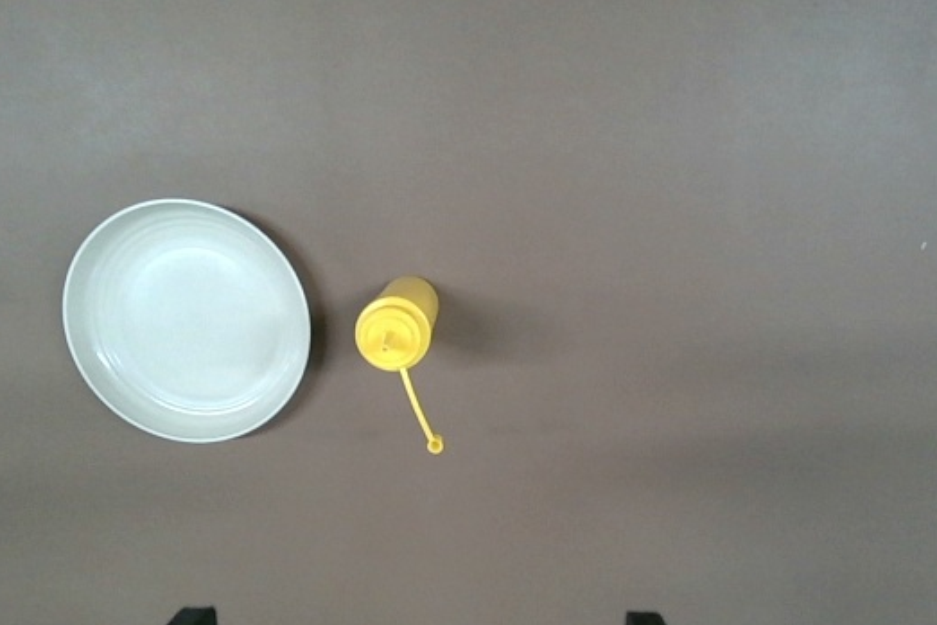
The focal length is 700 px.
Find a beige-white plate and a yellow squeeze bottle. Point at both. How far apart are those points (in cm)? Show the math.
Beige-white plate: pixel (94, 327), depth ≈ 56.8 cm
Yellow squeeze bottle: pixel (395, 327), depth ≈ 42.6 cm
Difference in the image plane ≈ 26.4 cm
Depth difference = 56.8 - 42.6 = 14.2 cm
Total distance = sqrt(difference in the image plane^2 + depth difference^2) = sqrt(26.4^2 + 14.2^2) = 30.0 cm
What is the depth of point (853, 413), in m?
0.597
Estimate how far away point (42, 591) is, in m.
0.645
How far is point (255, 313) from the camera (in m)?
0.574
